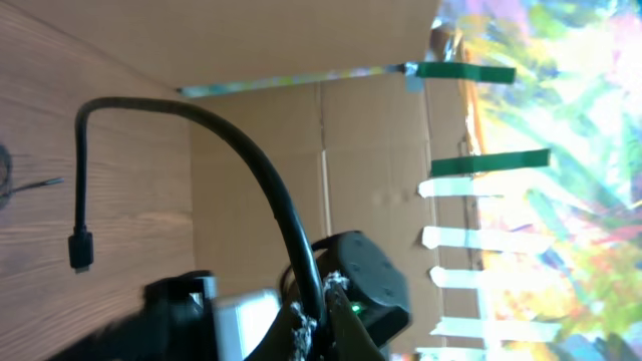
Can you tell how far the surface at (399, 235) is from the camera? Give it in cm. approx. 94.0 centimetres
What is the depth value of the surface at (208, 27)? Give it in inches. approx. 26.7 inches
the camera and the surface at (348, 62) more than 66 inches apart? no
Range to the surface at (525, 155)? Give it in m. approx. 0.889 metres
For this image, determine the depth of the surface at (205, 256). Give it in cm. approx. 103.6 centimetres
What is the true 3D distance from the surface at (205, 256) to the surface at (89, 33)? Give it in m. approx. 0.667 metres
